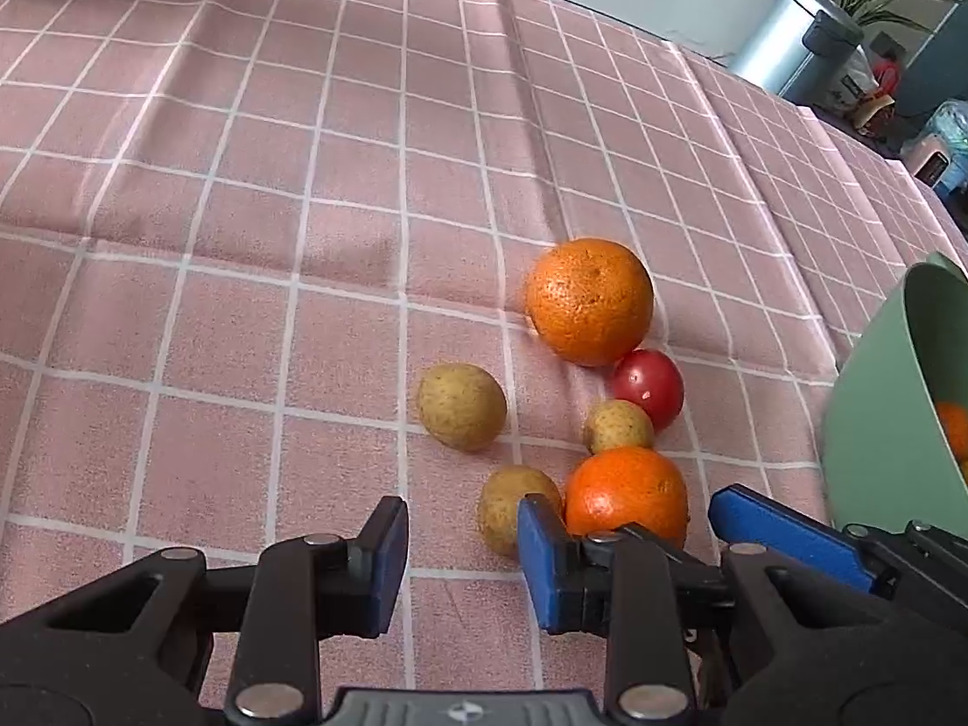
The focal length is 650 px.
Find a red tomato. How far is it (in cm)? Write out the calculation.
Position in the image: (647, 381)
Endpoints: (620, 361), (681, 408)
Span in the image = sqrt((681 - 620)^2 + (408 - 361)^2) = 77 px
True span ≈ 2.8 cm
Distance = focal length * true span / span in the image = 650 * 2.8 / 77 = 23.6 cm
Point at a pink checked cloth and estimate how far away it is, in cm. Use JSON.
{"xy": [185, 191], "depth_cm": 21.9}
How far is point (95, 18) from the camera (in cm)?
26.1
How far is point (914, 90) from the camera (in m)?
1.996
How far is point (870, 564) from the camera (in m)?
0.146
